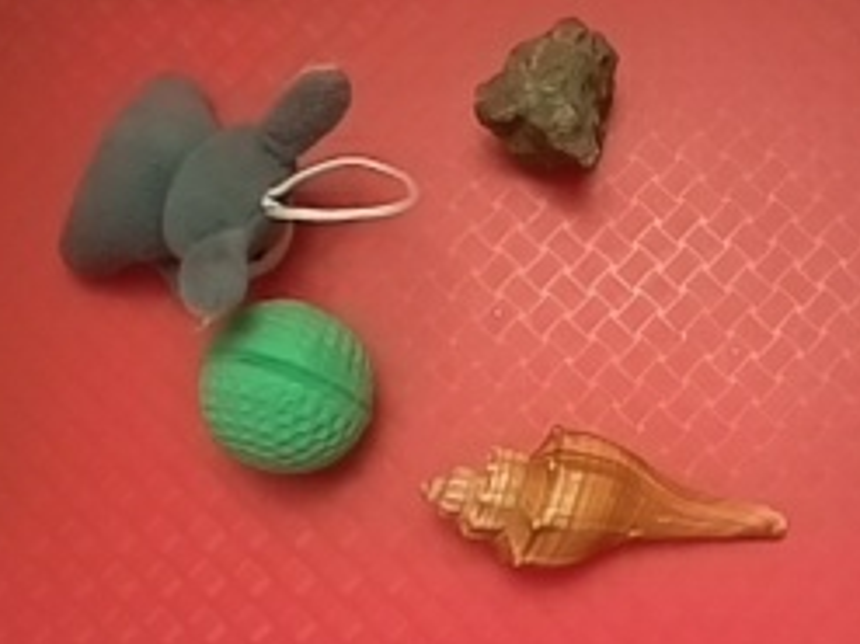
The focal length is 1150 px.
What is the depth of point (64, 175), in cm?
29.8
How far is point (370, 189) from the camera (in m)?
0.295
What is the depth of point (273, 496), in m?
0.290
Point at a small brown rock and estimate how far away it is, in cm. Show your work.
Pixel: (551, 92)
Edge pixels: (507, 155), (613, 49)
Size in pixels = √((613 - 507)² + (155 - 49)²) = 150 px
True size ≈ 3.5 cm
Distance from the camera = focal length · true size / size in pixels = 1150 · 3.5 / 150 = 26.8 cm
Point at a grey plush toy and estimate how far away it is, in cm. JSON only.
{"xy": [193, 182], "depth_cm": 25.7}
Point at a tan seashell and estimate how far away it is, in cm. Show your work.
Pixel: (586, 506)
Edge pixels: (595, 438), (612, 551)
Size in pixels = √((612 - 595)² + (551 - 438)²) = 114 px
True size ≈ 2.7 cm
Distance from the camera = focal length · true size / size in pixels = 1150 · 2.7 / 114 = 27.2 cm
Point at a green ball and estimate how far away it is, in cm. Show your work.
Pixel: (287, 384)
Edge pixels: (200, 388), (374, 388)
Size in pixels = 374 - 200 = 174 px
True size ≈ 3.9 cm
Distance from the camera = focal length · true size / size in pixels = 1150 · 3.9 / 174 = 25.8 cm
